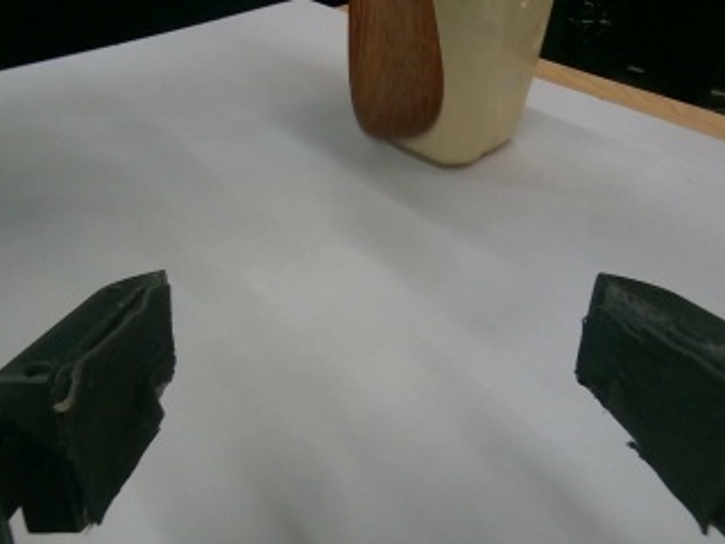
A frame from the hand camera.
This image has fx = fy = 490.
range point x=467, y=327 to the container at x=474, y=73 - 15 centimetres
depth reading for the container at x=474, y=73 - 29 centimetres
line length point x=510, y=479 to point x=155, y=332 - 15 centimetres
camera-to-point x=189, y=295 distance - 24 centimetres
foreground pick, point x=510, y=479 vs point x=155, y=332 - point x=155, y=332
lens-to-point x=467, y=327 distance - 23 centimetres
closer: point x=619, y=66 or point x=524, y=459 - point x=524, y=459
